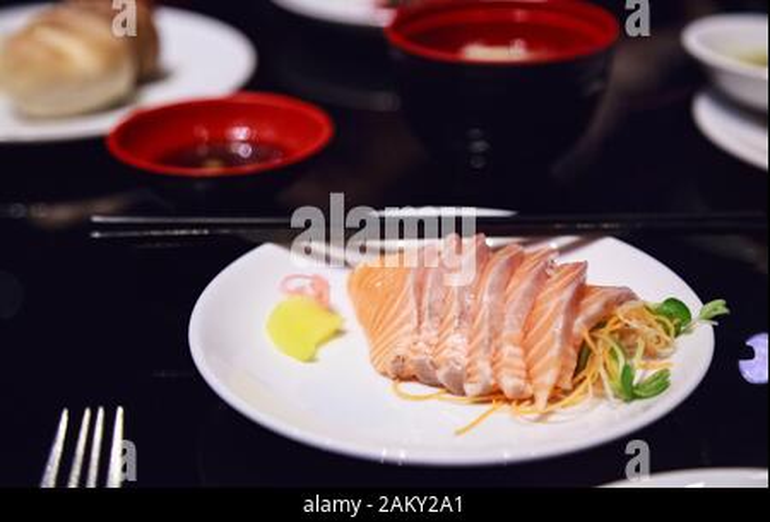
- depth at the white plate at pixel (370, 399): 0.47 metres
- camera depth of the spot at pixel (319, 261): 0.53 metres
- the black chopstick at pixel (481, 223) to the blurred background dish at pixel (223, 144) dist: 0.14 metres
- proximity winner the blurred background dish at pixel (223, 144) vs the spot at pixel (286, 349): The spot at pixel (286, 349)
